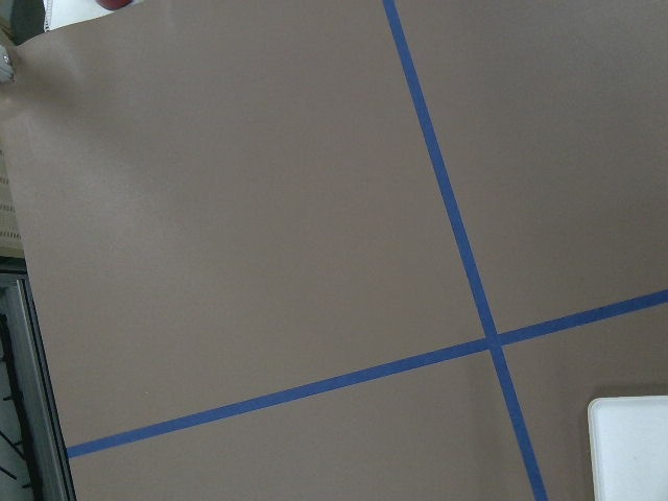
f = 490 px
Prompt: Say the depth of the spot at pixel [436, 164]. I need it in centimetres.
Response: 42.5 cm.

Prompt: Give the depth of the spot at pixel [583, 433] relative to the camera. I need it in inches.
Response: 15.4 in.

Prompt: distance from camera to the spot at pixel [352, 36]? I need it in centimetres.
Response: 44.4 cm.

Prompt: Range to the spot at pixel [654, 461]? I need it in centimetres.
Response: 38.1 cm.

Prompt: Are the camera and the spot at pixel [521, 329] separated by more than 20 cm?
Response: Yes.

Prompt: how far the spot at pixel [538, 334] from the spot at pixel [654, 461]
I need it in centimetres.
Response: 13.1 cm.

